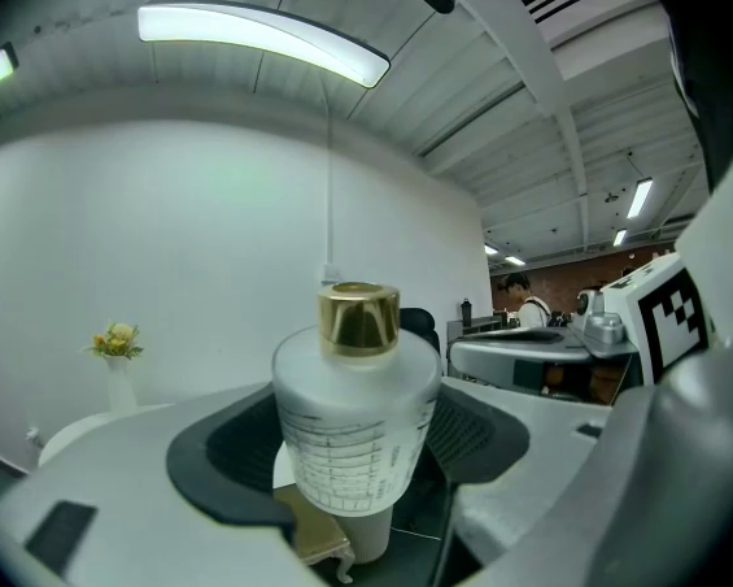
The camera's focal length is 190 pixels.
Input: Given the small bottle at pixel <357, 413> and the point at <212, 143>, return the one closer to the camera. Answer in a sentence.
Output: Looking at the small bottle at pixel <357, 413> and the point at <212, 143>, the camera sits closer to the small bottle at pixel <357, 413>.
